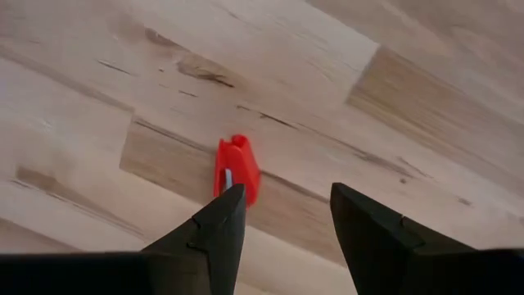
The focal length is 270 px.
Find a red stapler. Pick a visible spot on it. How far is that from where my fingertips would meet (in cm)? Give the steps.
Where the fingertips would meet: pixel (292, 192), depth ≈ 10.9 cm
Red stapler: pixel (237, 170), depth ≈ 14.4 cm
Ahead = object depth - fingertip depth = 14.4 - 10.9 = 3.5 cm
Right of the fingertips ≈ -2.7 cm
Down from the fingertips ≈ -0.6 cm
Straight-line distance = √(ahead² + right² + down²) = √(3.5² + (-2.7)² + (-0.6)²) = 4.5 cm
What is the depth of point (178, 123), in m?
0.155
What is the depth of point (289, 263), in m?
0.193
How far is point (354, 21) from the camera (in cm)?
12.3
